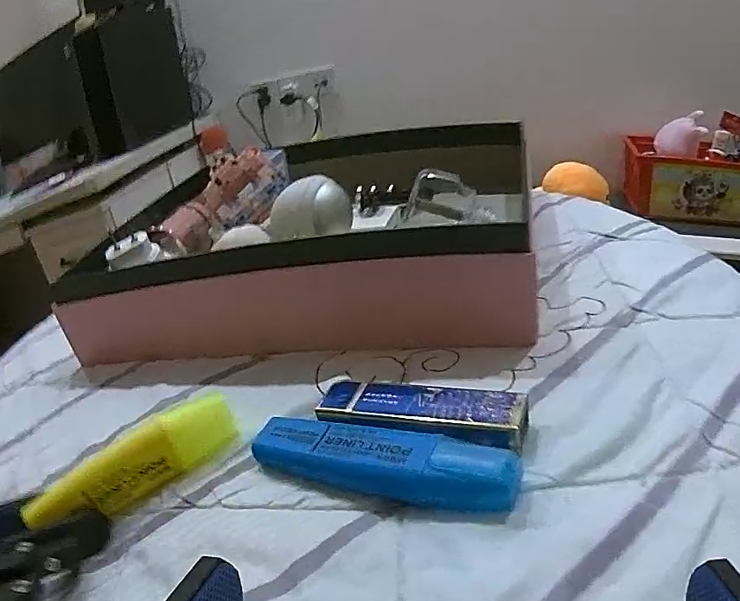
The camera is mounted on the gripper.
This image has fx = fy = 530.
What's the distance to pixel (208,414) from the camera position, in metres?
Maybe 0.209 m.
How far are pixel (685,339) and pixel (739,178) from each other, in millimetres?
I'd say 1069 mm.
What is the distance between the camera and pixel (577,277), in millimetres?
The depth is 278 mm.
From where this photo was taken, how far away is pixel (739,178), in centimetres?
97.8 cm.
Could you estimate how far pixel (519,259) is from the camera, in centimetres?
I'd estimate 21.5 cm.
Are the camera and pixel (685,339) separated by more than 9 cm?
Yes
